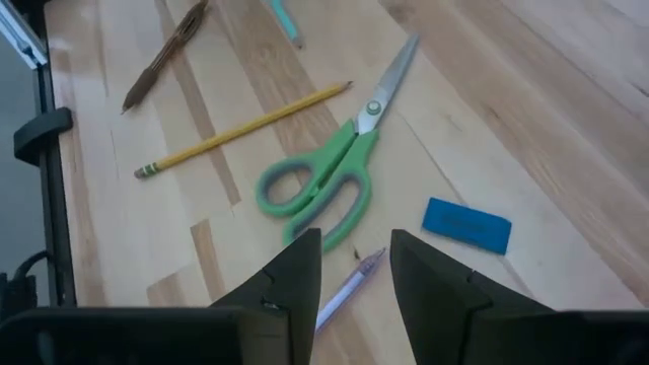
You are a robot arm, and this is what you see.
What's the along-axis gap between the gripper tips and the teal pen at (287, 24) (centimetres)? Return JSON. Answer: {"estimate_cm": 23.4}
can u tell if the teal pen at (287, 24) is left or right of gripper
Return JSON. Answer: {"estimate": "left"}
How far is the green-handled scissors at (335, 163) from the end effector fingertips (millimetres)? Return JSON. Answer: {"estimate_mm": 129}
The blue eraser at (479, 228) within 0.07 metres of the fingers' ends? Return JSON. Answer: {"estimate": false}
